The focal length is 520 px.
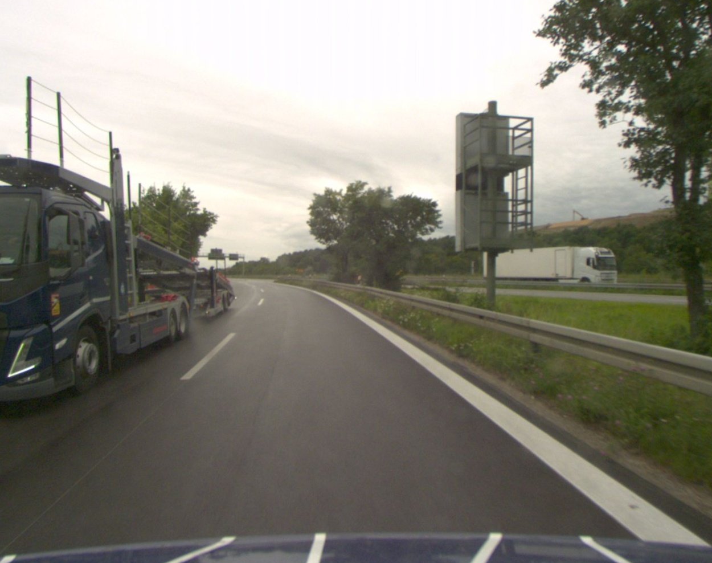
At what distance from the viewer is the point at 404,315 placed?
1365 cm

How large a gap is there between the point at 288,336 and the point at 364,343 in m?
2.53

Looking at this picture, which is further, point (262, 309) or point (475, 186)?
point (262, 309)

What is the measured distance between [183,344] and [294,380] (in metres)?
5.42

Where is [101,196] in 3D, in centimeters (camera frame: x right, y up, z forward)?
(-378, 125, 735)

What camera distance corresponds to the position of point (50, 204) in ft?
20.1

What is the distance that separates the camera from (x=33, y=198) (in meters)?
6.37

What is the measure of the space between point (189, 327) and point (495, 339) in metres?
7.93

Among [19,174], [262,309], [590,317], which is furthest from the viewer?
[262,309]

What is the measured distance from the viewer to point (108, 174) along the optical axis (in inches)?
315

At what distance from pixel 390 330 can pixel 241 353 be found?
4.36m

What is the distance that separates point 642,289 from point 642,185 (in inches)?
1188

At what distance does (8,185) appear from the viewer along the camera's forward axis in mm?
5593

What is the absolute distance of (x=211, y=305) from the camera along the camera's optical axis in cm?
1748

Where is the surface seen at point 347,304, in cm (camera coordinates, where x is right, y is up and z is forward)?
(-54, -102, 2354)

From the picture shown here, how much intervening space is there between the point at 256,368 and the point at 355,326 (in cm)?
597

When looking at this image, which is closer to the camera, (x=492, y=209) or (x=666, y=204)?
(x=666, y=204)

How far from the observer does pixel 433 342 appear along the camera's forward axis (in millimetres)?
10792

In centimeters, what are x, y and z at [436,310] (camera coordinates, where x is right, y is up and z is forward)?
(188, -71, 1287)

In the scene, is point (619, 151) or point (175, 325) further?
point (175, 325)

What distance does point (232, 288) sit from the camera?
22.2 m

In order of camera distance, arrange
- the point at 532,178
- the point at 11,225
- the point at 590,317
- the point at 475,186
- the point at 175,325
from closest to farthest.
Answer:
the point at 11,225
the point at 175,325
the point at 532,178
the point at 475,186
the point at 590,317

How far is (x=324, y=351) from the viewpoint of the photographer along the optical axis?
34.4 feet
